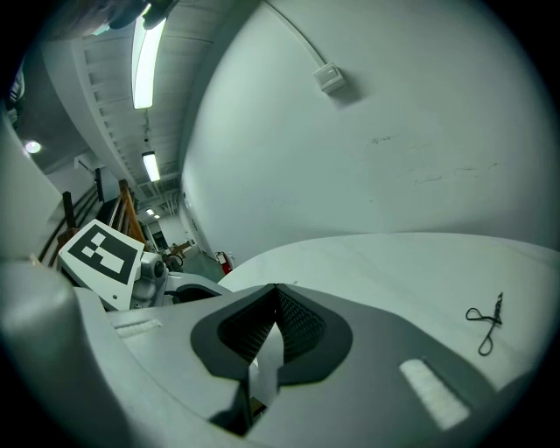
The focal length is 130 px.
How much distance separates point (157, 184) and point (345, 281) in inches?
165.28

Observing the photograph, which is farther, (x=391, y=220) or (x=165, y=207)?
(x=165, y=207)

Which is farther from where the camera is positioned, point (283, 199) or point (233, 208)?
point (233, 208)

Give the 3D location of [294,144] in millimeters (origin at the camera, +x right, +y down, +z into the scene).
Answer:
(64, -329, 515)

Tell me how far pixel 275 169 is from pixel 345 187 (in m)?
0.356

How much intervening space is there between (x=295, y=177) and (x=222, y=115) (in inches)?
30.53

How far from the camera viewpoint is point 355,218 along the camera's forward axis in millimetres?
458

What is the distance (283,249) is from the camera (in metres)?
0.598

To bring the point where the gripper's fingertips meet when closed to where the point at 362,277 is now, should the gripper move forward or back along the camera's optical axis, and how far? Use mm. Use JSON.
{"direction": "forward", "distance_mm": 165}

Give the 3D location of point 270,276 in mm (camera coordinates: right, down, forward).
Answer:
(-28, 181, 418)

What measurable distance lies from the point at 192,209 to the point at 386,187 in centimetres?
318.8

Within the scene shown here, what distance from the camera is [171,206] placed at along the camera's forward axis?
3787 mm

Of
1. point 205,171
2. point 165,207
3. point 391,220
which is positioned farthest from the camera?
point 165,207

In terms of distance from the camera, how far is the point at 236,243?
4.636 ft

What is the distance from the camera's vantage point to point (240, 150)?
0.775 metres

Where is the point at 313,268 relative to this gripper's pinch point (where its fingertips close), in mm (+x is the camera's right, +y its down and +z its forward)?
(112, 88, 279)

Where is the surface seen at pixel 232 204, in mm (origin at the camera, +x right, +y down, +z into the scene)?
(-415, -158, 1129)

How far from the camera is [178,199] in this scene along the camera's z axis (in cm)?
372.9

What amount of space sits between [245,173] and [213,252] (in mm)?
2339

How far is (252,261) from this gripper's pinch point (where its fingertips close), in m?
0.508

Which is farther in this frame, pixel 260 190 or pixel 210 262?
pixel 210 262

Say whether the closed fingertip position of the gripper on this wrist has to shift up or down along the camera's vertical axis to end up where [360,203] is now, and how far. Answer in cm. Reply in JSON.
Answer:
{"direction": "up", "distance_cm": 12.0}

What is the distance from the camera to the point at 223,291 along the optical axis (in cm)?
14.8

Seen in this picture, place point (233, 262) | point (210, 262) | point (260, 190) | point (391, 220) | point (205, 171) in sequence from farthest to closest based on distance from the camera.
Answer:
1. point (210, 262)
2. point (233, 262)
3. point (205, 171)
4. point (260, 190)
5. point (391, 220)

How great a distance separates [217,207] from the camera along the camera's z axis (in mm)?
1442

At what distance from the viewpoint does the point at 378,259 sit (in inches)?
11.86

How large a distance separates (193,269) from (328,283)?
3481 millimetres
